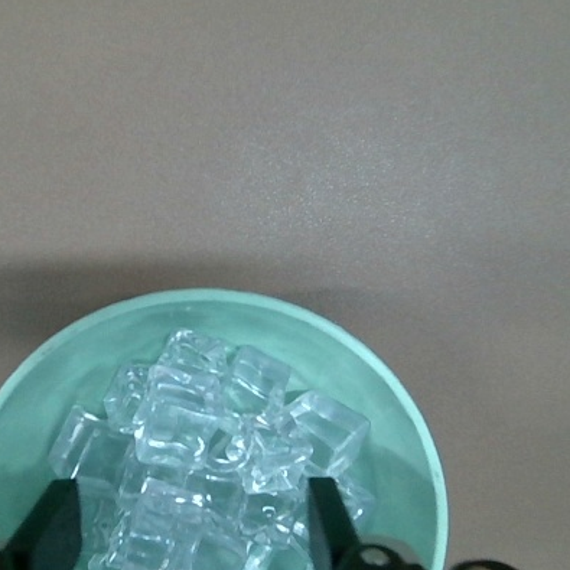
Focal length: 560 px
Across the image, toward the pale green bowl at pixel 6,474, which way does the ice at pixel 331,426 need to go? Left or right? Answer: left
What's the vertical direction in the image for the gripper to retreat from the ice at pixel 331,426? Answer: down
